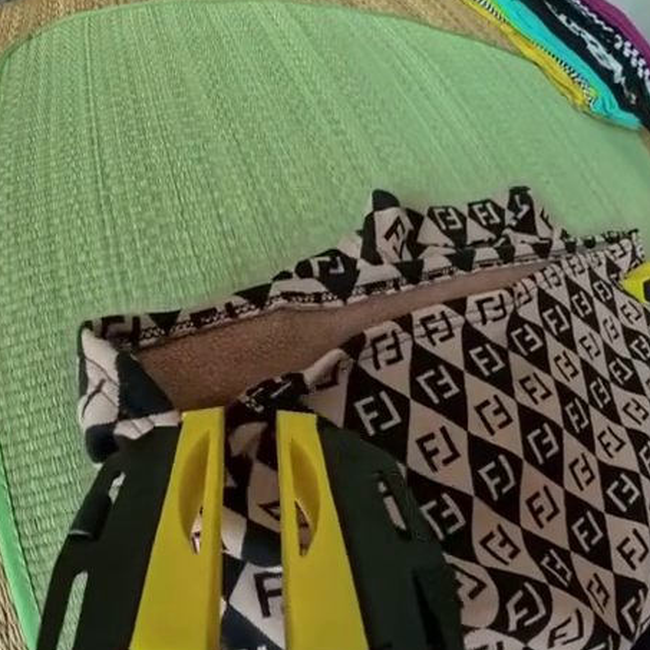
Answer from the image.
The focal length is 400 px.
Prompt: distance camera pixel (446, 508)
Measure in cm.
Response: 22.4 cm

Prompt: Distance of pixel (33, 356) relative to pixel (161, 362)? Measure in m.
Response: 0.085 m

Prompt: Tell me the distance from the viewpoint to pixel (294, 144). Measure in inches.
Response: 13.8 in

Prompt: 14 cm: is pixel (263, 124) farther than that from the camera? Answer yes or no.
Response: yes

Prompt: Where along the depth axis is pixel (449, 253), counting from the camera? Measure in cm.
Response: 32.6 cm

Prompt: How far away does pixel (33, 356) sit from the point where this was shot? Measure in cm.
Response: 20.7 cm

